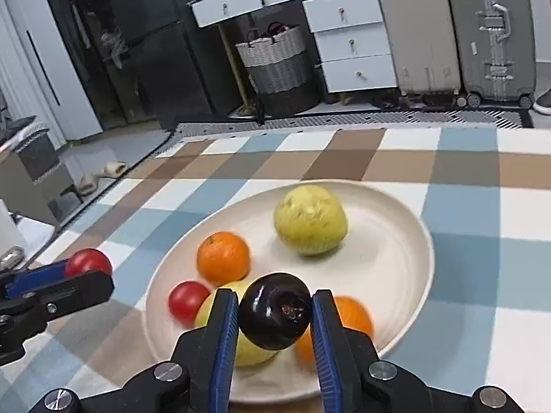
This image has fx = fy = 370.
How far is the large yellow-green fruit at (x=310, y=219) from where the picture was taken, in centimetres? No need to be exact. 24 cm
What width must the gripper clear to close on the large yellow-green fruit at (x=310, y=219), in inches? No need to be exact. 2 in
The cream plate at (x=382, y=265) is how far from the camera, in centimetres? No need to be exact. 24 cm
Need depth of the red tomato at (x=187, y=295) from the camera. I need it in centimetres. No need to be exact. 24 cm
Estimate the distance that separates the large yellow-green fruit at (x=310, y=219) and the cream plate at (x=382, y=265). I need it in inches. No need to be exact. 2 in
